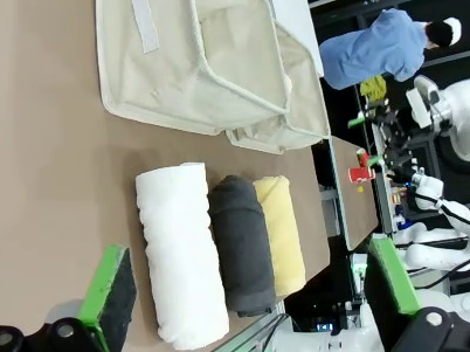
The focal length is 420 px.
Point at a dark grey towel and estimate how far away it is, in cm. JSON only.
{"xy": [237, 219], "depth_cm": 59.4}
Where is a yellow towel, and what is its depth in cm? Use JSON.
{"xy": [274, 195], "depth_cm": 73.7}
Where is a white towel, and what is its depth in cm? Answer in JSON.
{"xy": [172, 193], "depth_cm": 45.7}
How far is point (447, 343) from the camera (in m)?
0.10
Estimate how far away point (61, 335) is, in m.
0.10
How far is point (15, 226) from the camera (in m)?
0.32
